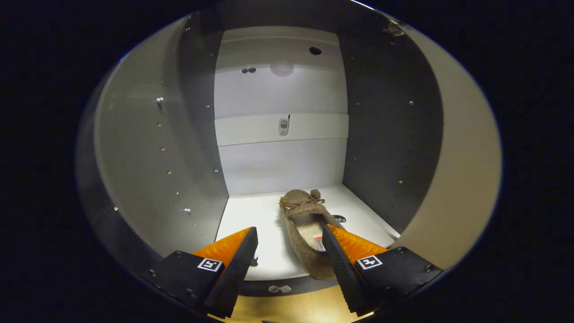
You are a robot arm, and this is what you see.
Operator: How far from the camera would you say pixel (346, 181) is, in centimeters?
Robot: 40.8 centimeters
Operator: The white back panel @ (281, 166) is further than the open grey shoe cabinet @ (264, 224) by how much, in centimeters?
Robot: 10.2 centimeters
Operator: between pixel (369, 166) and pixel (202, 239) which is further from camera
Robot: pixel (369, 166)
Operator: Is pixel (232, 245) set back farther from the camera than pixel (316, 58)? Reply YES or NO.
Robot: NO
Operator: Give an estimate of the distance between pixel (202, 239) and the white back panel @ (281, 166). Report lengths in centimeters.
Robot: 26.8 centimeters
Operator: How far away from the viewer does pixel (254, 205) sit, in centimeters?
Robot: 33.7 centimeters
